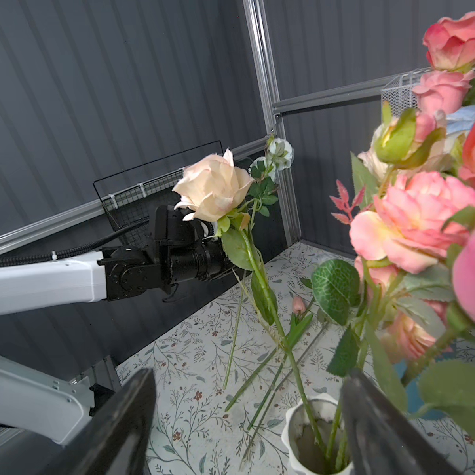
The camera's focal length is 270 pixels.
Operator: The stem at [248, 244]: which way does the white vase at [324, 404] have to move to get there, right or left?
Robot: left
Operator: To place the stem at [248, 244] at the white vase at [324, 404], would a person move it down or up in the picture?
Robot: down
